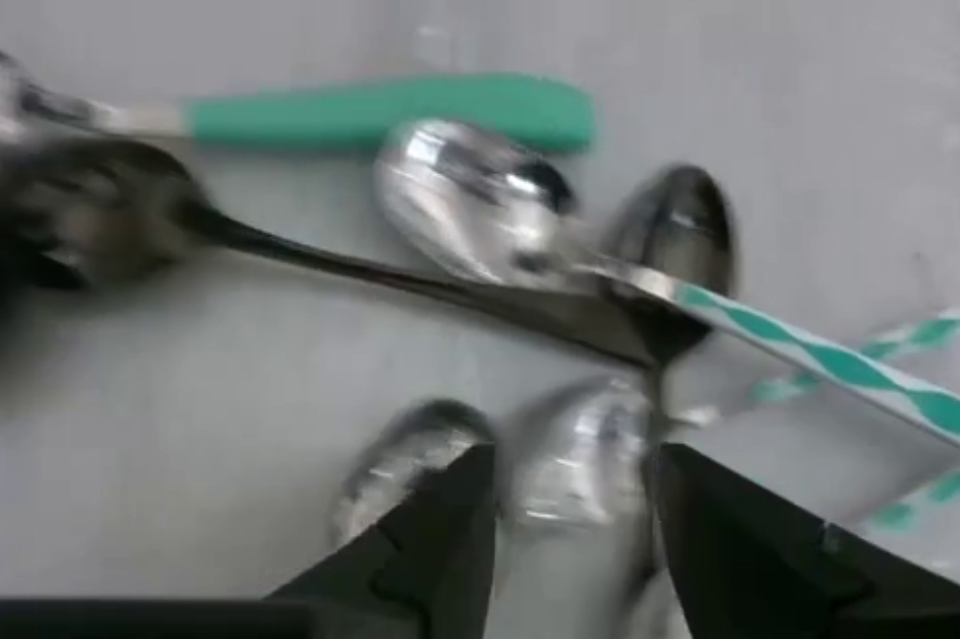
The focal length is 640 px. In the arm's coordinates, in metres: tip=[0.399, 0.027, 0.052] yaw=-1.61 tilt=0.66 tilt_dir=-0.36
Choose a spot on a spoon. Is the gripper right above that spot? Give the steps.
Spoon: at (97, 210)
Spot straight below the gripper: (516, 484)
Offset right in the picture ~ -0.095 m
Offset up in the picture ~ 0.056 m
Picture right, in the arm's axes = (cos(yaw), sin(yaw)) = (cos(-1.61), sin(-1.61)) = (-0.039, -0.999)
Picture up, in the arm's axes = (-sin(yaw), cos(yaw)) = (0.999, -0.039)
Move = offset right * picture right + offset up * picture up = -0.095 * (-0.039, -0.999) + 0.056 * (0.999, -0.039) = (0.060, 0.093) m
New position = tip + move = (0.399, 0.027) + (0.060, 0.093) = (0.459, 0.120) m
Length of the move = sqrt(0.060**2 + 0.093**2) = 0.111 m
Lined up (within 0.02 m)? 0.111 >= 0.02, so no
